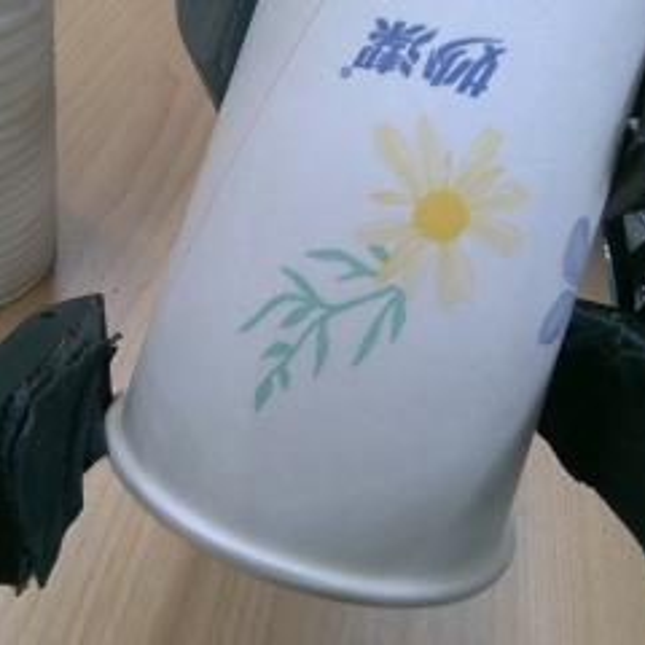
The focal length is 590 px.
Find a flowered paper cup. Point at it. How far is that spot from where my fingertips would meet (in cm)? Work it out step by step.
Where the fingertips would meet: pixel (317, 332), depth ≈ 11.2 cm
Flowered paper cup: pixel (326, 409), depth ≈ 7.3 cm
Ahead = object depth - fingertip depth = 7.3 - 11.2 = -3.9 cm
Right of the fingertips ≈ -0.2 cm
Down from the fingertips ≈ 0.9 cm
Straight-line distance = √(ahead² + right² + down²) = √((-3.9)² + (-0.2)² + 0.9²) = 4.0 cm
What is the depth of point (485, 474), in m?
0.078
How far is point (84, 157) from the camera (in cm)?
24.9
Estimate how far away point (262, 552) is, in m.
0.074
